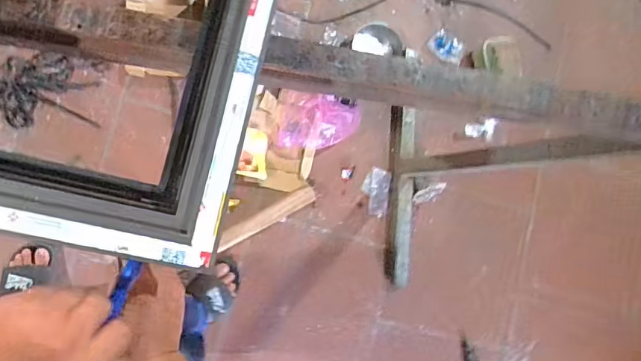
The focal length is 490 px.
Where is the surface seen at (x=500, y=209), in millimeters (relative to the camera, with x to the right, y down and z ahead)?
(515, 80, 1477)

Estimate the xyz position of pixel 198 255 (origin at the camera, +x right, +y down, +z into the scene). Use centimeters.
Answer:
(-9.2, 5.6, 36.6)

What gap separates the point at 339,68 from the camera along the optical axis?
0.460m

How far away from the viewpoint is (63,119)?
1135 millimetres

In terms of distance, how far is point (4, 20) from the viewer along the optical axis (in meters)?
0.374

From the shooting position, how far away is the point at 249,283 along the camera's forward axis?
49.75 inches

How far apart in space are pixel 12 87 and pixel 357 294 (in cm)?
102.6

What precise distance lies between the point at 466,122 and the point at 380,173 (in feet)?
0.925

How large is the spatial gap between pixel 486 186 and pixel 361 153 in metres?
0.407

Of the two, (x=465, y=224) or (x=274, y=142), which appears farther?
(x=465, y=224)

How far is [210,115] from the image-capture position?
376mm

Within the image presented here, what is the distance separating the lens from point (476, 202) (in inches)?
58.57

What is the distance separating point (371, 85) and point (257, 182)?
2.619 ft

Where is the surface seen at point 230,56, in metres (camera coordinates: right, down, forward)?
(-0.072, -0.099, 0.377)

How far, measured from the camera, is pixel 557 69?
1.452 m

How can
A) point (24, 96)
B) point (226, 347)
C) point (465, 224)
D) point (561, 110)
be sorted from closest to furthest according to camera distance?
point (561, 110) → point (24, 96) → point (226, 347) → point (465, 224)

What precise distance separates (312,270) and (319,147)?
329 mm

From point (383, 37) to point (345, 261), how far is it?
2.029 ft

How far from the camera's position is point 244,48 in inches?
14.85

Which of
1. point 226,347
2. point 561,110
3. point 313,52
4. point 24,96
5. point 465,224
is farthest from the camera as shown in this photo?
point 465,224

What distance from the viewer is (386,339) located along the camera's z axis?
1389 mm

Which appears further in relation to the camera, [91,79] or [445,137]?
[445,137]
